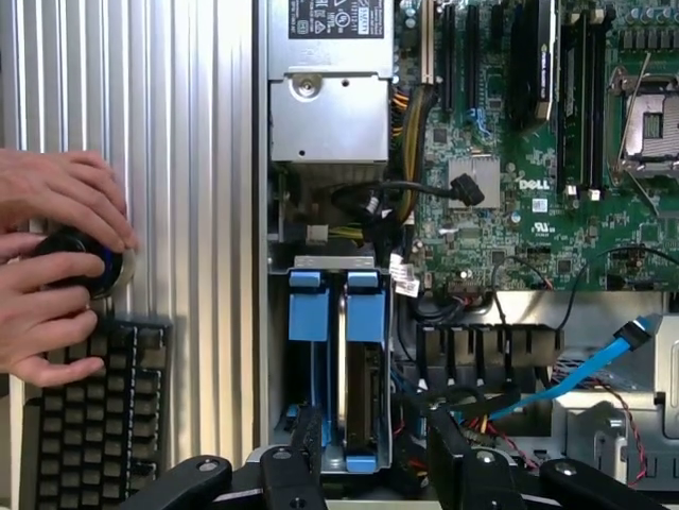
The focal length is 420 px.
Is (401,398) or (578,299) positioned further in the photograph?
(578,299)

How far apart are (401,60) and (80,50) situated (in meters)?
0.303

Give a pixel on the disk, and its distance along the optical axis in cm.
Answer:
(362, 395), 24.1 cm

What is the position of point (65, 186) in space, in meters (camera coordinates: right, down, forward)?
(-0.217, -0.058, 0.328)

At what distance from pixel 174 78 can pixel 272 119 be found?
8.98 inches

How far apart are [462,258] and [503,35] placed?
7.80 inches

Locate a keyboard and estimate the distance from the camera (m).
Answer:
(85, 425), 0.369 m

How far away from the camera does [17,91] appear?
1.289 ft

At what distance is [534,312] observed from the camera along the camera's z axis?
38.3 centimetres

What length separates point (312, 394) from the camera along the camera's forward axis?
0.857ft

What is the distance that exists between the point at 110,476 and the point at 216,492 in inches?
14.33

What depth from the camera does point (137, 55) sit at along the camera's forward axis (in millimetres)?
391

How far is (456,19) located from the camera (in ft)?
1.181

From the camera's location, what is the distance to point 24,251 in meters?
0.337

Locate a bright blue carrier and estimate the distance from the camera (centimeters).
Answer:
(364,305), 23.5 centimeters

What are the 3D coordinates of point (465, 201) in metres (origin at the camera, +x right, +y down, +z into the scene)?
(0.089, -0.041, 0.295)

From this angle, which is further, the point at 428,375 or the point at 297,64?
the point at 428,375

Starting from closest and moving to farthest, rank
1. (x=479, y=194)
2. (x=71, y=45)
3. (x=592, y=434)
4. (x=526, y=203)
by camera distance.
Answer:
1. (x=592, y=434)
2. (x=479, y=194)
3. (x=526, y=203)
4. (x=71, y=45)

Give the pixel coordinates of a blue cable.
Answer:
[589, 367]

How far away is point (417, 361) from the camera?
315 mm

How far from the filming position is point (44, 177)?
0.321 meters
